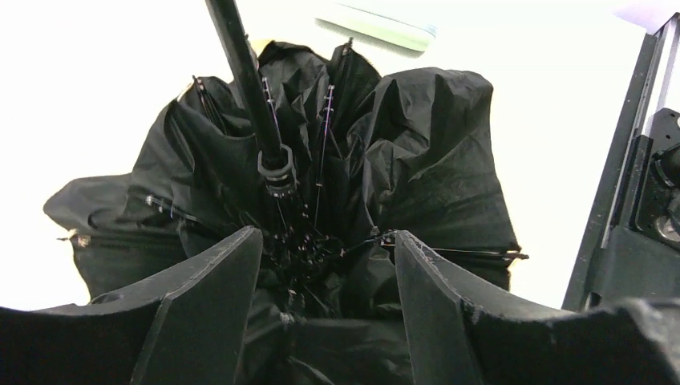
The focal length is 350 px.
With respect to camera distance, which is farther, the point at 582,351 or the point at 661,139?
the point at 661,139

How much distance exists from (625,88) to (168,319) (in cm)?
61.9

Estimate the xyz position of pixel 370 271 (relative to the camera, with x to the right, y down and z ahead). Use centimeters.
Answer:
(2.5, 5.6, 26.3)

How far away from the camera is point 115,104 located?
1.360 ft

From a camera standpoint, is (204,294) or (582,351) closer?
(582,351)

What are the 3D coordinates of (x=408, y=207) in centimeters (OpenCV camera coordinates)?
(5.3, 0.8, 26.1)

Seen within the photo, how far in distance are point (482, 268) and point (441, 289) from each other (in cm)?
19.8

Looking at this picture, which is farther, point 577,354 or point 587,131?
point 587,131

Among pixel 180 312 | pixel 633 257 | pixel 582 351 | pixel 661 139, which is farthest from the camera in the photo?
pixel 661 139

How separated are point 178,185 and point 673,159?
0.526 meters

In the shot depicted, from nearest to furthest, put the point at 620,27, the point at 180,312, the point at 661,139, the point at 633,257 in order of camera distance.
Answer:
the point at 180,312 → the point at 633,257 → the point at 661,139 → the point at 620,27

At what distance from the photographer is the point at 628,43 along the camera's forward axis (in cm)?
51.3

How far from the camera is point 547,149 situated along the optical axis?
425 millimetres

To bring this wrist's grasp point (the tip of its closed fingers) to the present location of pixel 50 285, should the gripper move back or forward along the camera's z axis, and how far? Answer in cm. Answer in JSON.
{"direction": "forward", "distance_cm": 17.7}

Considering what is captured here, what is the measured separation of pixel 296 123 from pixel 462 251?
0.161 meters

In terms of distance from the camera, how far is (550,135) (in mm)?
434

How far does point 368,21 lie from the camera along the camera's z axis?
45.3 cm

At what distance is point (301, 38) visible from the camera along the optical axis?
1.560 feet

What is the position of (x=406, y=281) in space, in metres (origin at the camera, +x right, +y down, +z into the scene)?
(0.023, 0.029, 0.117)

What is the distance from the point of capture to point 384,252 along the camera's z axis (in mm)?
265

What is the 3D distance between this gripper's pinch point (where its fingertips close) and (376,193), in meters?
0.116

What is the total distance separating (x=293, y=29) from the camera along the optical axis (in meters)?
0.483

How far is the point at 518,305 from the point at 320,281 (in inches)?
9.10

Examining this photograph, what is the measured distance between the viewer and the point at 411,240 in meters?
0.125

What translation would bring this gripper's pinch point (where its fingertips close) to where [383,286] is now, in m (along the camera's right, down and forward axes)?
(0.039, 0.050, 0.110)

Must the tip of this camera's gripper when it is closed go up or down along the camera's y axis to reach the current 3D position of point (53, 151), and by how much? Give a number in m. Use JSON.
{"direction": "up", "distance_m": 0.067}

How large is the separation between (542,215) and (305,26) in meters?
0.392
